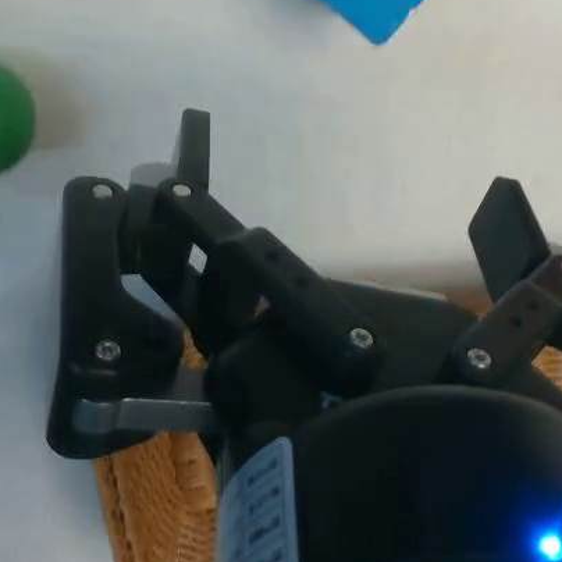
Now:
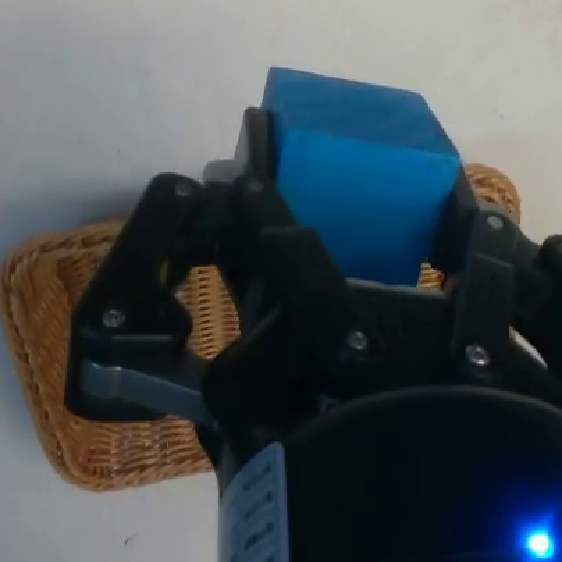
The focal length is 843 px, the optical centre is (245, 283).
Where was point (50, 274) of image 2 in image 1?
hidden
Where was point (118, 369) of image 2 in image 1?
moved
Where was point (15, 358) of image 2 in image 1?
[100, 479]
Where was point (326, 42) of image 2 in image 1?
[531, 115]
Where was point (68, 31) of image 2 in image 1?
[208, 83]
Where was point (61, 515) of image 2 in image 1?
out of view
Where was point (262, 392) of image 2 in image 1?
moved
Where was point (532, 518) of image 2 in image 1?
on the gripper
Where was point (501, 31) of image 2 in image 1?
out of view
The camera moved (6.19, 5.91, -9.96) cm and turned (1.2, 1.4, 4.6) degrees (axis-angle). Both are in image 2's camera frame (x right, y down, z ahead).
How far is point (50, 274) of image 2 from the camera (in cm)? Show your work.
Same point in image 1: hidden, so can't triangulate
Depth by eye ≈ 49.7 cm
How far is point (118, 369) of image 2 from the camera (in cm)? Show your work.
Same point in image 1: it moved, so can't triangulate
Depth by eye ≈ 15.2 cm
